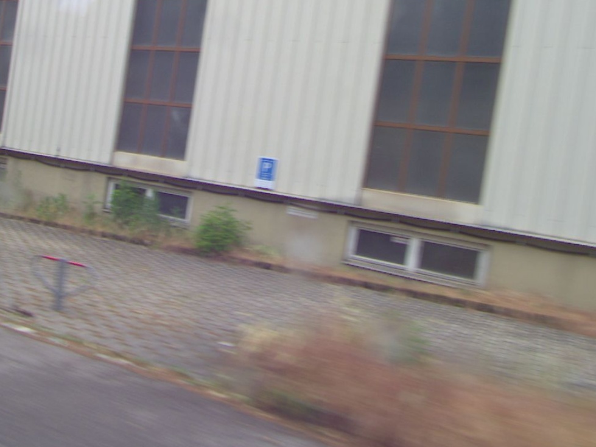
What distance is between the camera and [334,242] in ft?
38.2

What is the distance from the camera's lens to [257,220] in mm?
12214

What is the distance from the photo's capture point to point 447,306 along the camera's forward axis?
32.4 ft

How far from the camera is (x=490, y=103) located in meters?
10.7

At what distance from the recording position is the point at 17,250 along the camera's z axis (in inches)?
359

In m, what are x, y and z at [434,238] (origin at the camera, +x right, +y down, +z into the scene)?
(2.33, 0.23, 11.12)

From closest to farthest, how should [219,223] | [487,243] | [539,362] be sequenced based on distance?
1. [539,362]
2. [487,243]
3. [219,223]

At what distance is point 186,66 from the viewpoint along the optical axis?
503 inches

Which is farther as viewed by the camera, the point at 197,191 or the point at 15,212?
the point at 15,212

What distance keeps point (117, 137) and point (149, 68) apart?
1724mm

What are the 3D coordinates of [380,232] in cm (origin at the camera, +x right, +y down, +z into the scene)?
(146, 15, 1149)

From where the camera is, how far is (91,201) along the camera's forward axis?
539 inches

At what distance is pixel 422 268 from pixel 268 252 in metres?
2.73

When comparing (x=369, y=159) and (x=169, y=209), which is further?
(x=169, y=209)

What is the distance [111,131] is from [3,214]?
3428mm

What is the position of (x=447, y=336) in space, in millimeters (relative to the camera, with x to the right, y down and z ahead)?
(1713, 1269, 7562)

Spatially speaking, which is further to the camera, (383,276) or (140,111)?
(140,111)

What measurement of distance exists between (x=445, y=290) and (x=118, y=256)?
5.54m

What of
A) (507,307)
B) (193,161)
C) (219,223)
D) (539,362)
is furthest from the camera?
(193,161)

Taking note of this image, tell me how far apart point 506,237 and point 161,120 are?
283 inches

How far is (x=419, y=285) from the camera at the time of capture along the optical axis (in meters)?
10.9

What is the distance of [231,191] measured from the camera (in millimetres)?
12435

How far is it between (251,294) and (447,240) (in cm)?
422
